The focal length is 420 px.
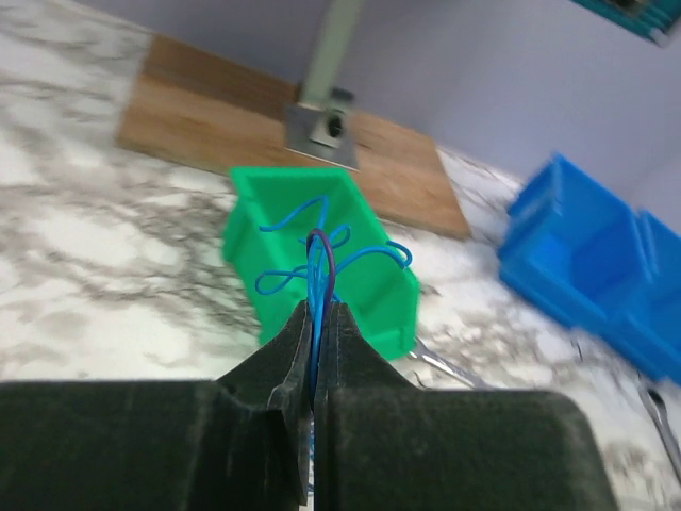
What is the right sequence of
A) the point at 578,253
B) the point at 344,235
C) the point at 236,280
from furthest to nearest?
the point at 578,253 → the point at 344,235 → the point at 236,280

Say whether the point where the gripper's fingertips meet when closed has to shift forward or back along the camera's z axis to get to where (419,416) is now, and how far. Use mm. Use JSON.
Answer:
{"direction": "back", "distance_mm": 117}

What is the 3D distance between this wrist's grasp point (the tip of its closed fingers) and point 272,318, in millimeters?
189

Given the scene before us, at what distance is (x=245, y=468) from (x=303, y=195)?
1.184 ft

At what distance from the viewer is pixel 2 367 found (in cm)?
25.1

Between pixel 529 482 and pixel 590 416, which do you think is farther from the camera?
pixel 590 416

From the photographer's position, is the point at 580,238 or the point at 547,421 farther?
the point at 580,238

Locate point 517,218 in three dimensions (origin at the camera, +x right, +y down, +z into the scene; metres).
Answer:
(0.263, -0.063, 0.626)

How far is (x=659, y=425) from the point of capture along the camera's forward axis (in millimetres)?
517

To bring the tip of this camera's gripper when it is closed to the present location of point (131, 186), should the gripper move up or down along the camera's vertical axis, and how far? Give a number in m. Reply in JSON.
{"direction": "up", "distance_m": 0.086}

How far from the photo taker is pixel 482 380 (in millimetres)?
428

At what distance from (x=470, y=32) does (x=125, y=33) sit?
18.40 inches

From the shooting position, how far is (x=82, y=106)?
16.06 inches

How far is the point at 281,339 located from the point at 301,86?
43.5 cm

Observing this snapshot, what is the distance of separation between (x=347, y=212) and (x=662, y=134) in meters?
0.726

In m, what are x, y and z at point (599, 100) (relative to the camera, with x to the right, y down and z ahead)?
(0.437, -0.273, 0.703)

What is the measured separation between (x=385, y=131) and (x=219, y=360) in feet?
1.499

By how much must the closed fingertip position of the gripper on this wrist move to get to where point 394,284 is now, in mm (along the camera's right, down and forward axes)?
(50, 2, 213)

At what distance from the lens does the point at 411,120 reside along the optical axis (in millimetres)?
699

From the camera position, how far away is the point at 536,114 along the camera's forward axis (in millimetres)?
714

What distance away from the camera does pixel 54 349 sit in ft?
0.884

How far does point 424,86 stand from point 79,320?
577 mm

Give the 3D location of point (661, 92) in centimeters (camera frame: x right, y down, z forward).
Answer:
(54.0, -28.6, 70.0)

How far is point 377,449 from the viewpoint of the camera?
3.1cm

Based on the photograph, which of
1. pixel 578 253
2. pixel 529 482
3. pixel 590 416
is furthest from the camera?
pixel 578 253

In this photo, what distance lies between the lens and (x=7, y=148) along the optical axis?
13.49 inches
